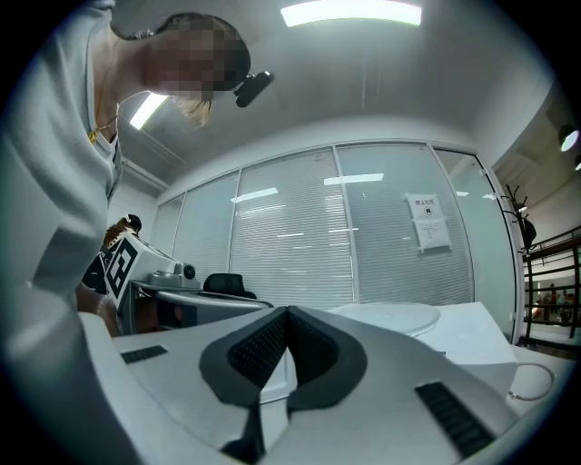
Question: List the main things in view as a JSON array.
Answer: ["gripper", "person", "glass partition", "blinds", "ceiling lights", "office chair", "paper sign", "desk"]

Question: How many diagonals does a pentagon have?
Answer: A pentagon has five diagonals.

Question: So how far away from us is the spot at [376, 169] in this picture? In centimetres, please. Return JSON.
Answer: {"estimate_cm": 102.0}

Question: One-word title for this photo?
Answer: Office

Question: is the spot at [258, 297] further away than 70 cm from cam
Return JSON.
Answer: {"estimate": true}

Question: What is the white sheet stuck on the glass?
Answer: A paper sign

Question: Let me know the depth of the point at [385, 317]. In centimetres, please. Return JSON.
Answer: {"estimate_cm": 28.0}

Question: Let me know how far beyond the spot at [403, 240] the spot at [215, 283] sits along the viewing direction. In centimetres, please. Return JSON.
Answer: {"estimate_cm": 21.3}

